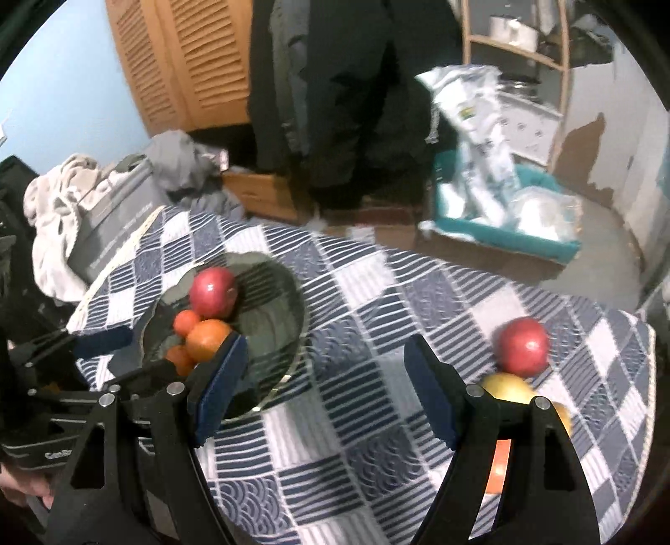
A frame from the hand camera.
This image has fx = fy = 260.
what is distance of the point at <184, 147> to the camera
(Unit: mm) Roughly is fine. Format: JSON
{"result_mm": 704}

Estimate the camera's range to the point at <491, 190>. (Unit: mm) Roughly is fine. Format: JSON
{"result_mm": 436}

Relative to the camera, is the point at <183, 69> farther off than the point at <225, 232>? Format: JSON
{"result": true}

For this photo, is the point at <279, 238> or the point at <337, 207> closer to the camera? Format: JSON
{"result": "point at <279, 238>"}

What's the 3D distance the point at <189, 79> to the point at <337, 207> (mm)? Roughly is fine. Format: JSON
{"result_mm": 690}

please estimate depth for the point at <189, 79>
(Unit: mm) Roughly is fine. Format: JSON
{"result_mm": 593}

